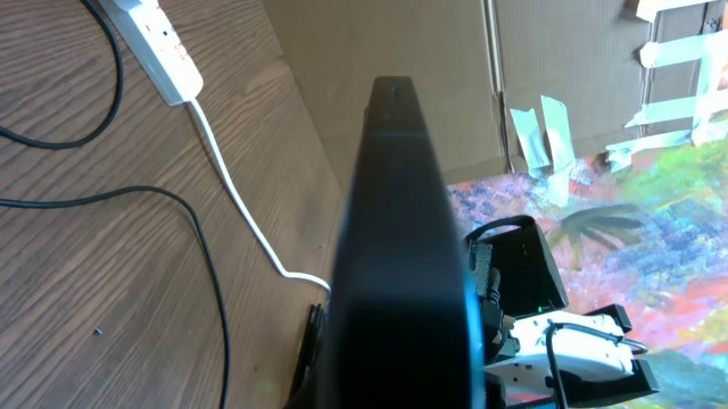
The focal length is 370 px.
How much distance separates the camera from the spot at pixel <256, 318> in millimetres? Its depth is about 508 millimetres.
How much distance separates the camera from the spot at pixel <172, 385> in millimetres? Its depth is about 352 millimetres.
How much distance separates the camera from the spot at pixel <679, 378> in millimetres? Its depth is about 1460 millimetres.
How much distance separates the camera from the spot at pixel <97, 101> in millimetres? Its depth is about 337 millimetres.
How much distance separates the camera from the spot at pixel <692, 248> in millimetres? Its depth is about 1071 millimetres.
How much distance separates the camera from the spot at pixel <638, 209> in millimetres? Its depth is about 1004 millimetres.
